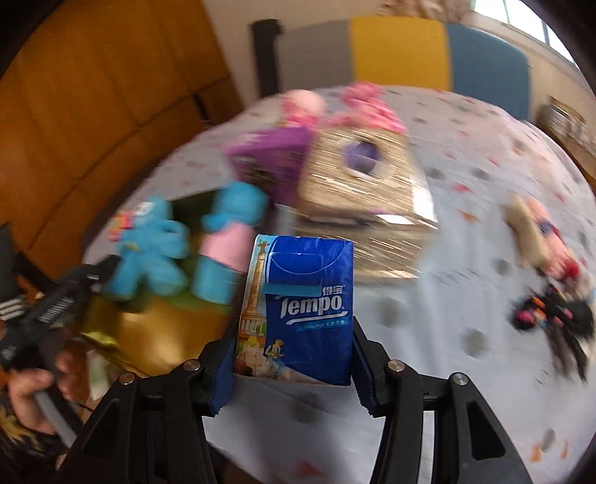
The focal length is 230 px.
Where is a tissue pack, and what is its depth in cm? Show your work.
Pixel: (294, 331)
Edges: (243, 304), (352, 313)
Apparent span = √((352 - 243)² + (313 - 304)²) = 109 px
Real span ≈ 4.7 cm
Distance = focal length × real span / apparent span = 230 × 4.7 / 109 = 9.9 cm
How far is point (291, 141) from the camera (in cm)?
25.2
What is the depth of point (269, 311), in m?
0.095
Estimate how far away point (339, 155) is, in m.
0.202
